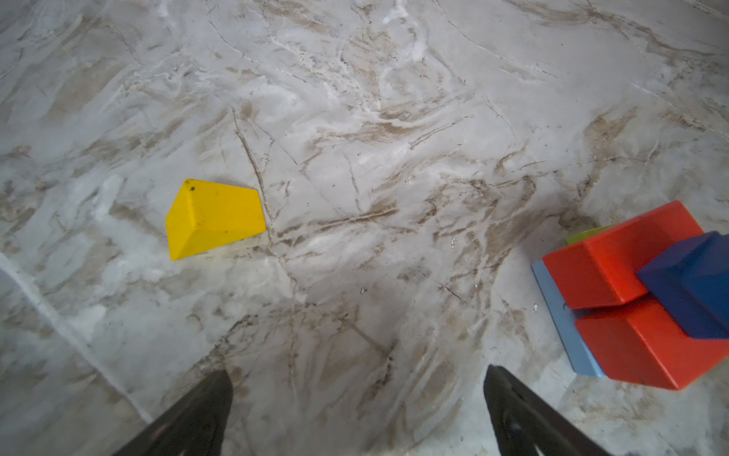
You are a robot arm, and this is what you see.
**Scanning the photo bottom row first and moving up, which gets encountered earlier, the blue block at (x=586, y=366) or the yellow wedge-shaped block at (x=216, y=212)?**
the blue block

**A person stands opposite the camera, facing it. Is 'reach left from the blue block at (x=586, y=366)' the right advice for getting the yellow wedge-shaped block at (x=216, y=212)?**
no

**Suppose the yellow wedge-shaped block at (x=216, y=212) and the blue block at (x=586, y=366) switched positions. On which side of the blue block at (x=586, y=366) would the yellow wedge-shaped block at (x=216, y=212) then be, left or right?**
right

